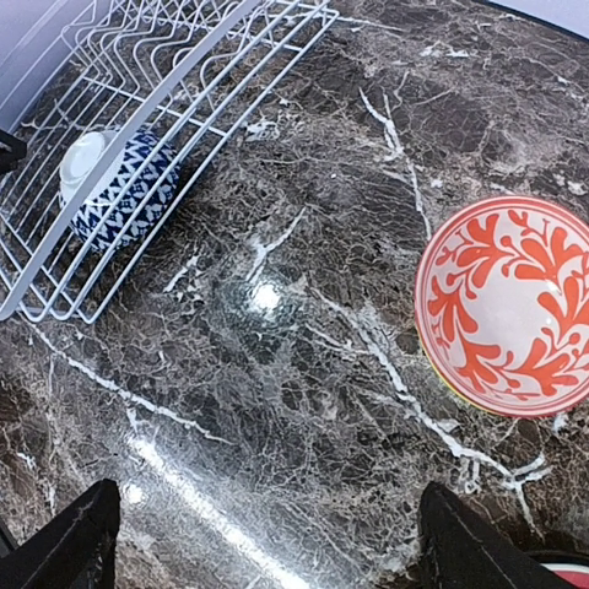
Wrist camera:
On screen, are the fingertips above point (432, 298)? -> no
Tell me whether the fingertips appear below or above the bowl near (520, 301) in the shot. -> below
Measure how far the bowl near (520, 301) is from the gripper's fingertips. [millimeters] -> about 200 millimeters
